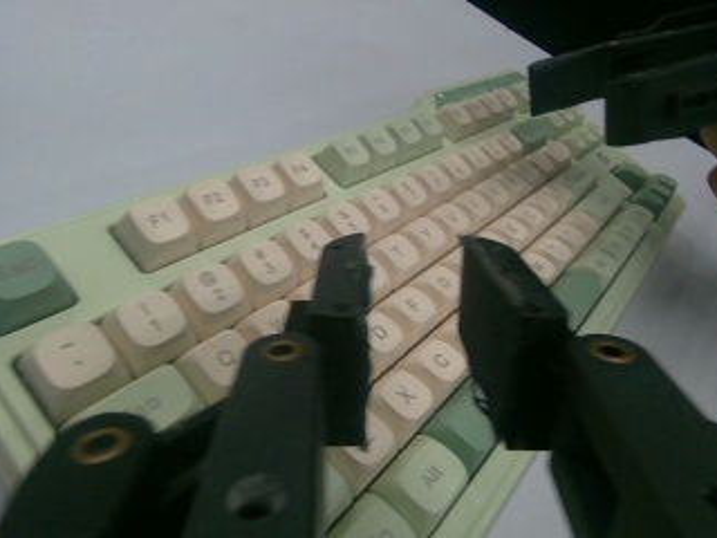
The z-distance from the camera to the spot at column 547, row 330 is 7 cm.
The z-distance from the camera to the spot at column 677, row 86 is 16 cm.
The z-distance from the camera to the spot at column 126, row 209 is 15 cm.
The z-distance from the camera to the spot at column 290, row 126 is 27 cm.
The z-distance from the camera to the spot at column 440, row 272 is 18 cm.
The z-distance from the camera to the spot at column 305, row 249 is 16 cm.
